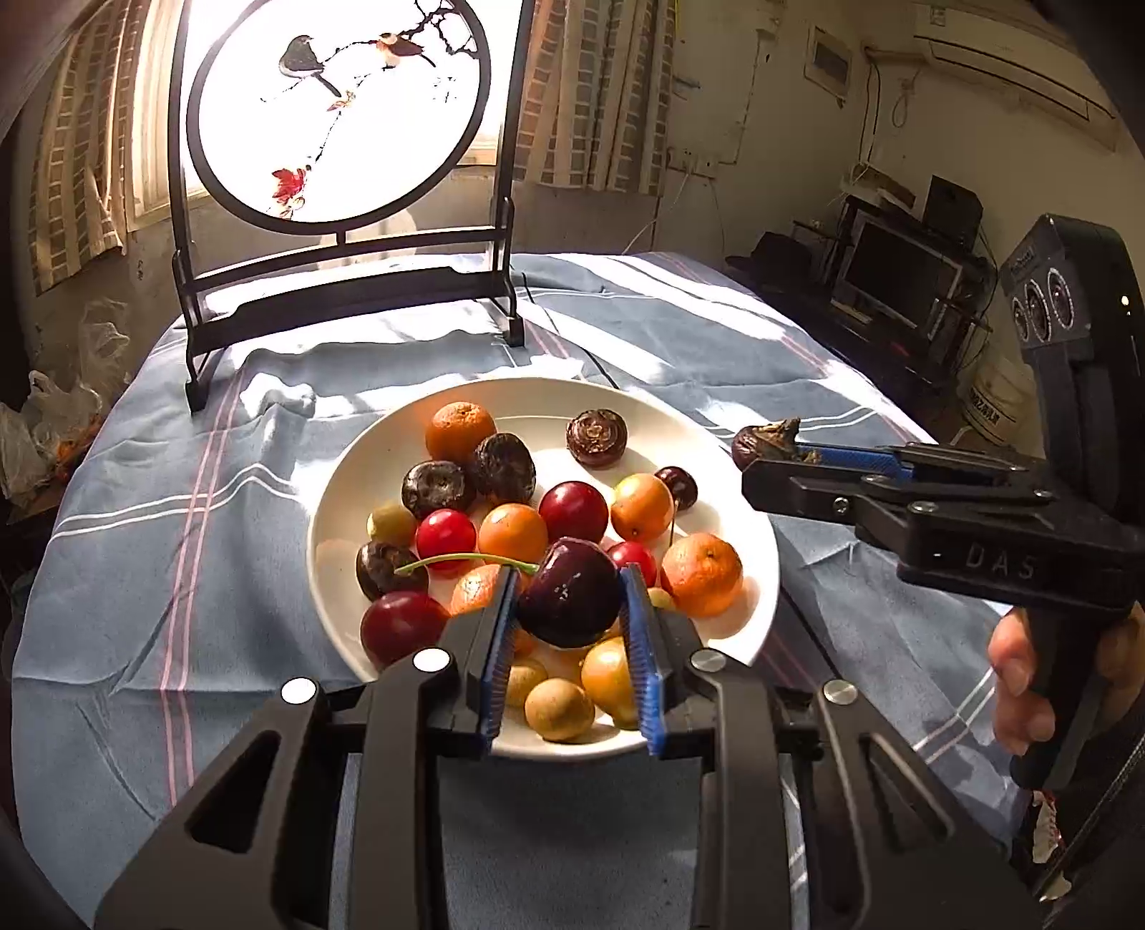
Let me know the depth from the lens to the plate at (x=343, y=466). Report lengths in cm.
23.3
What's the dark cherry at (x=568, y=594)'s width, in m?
0.024
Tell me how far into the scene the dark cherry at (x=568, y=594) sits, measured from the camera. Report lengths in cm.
10.7
